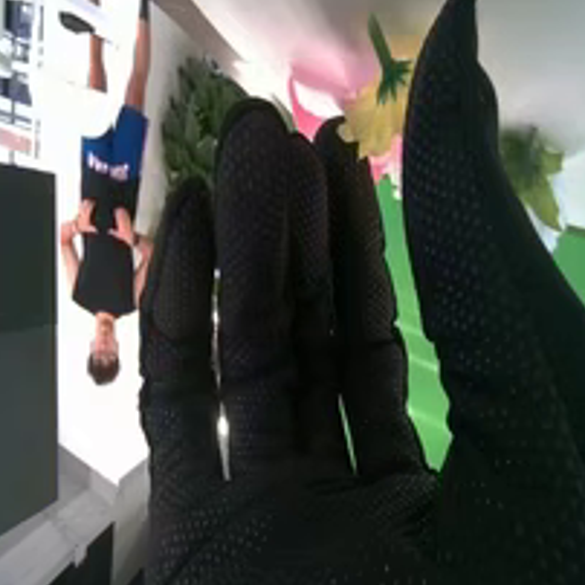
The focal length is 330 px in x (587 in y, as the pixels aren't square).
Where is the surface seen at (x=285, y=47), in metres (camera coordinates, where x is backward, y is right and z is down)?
(-0.149, -0.003, -0.063)

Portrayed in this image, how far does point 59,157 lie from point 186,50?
112.2cm

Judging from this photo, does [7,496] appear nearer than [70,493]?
Yes

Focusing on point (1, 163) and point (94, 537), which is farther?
point (94, 537)

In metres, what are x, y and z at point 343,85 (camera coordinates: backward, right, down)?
(-0.161, 0.025, -0.058)

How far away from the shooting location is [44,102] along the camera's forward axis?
1963 mm

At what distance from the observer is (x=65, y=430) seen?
10.119ft

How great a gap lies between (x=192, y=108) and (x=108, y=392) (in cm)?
160.1

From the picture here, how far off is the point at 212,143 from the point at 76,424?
1.93 meters

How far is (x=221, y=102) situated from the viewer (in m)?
2.80

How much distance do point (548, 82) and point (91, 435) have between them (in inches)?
140.54

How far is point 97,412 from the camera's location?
9.805ft

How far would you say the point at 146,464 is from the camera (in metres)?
3.20

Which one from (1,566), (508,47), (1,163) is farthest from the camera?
(1,566)

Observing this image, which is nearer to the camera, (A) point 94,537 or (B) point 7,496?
(B) point 7,496

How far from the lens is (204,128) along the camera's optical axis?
2.82 metres

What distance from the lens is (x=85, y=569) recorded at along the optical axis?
8.956 ft

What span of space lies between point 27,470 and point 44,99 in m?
1.89

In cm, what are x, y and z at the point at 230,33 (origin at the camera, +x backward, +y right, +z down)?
(-15.1, -2.9, -6.8)

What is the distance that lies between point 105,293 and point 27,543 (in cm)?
152.5

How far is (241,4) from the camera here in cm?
13.0

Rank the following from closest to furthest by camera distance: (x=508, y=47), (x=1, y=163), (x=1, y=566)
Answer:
1. (x=508, y=47)
2. (x=1, y=163)
3. (x=1, y=566)

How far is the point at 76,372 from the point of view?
3.00 m
